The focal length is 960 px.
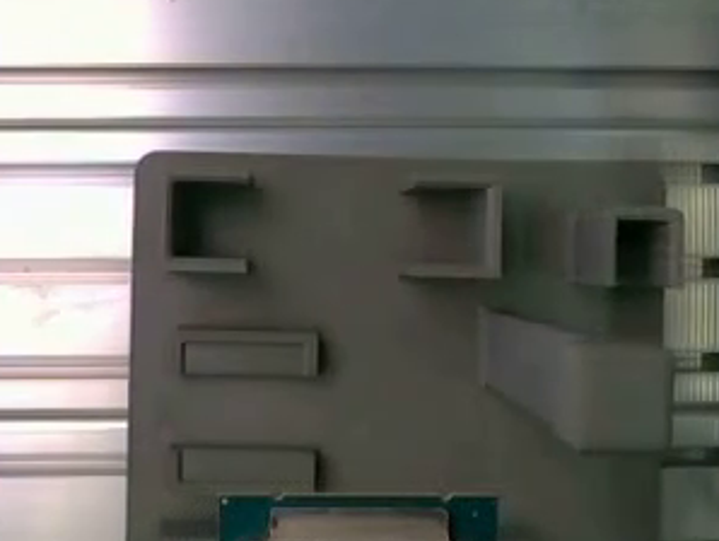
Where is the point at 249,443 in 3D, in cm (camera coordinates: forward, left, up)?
(38.4, 4.4, -6.9)

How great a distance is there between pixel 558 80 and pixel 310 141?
10.6 centimetres

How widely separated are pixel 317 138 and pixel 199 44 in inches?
2.44

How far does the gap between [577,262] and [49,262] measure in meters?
0.213

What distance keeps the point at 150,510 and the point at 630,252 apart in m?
0.216

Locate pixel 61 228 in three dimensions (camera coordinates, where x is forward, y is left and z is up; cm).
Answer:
(38.4, 12.2, 1.7)

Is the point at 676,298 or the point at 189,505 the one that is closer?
the point at 189,505

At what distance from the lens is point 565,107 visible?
0.401 m

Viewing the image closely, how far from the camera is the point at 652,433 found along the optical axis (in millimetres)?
258

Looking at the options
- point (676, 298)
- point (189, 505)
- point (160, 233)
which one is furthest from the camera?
point (676, 298)

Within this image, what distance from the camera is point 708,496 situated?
0.411 m

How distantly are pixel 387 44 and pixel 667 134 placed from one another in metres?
0.123

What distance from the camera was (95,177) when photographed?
0.385 meters

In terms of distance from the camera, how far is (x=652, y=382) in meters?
0.257

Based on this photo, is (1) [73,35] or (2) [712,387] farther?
(2) [712,387]

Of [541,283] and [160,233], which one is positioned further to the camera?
[541,283]

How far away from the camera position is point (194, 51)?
0.386 metres

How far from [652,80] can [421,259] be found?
0.406 ft

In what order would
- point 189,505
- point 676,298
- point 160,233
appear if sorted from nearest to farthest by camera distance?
point 160,233
point 189,505
point 676,298

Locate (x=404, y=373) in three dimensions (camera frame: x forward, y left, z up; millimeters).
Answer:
(391, -18, -41)

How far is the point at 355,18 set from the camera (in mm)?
391

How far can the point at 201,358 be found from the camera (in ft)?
1.225

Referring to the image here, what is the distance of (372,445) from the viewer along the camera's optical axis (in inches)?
15.39
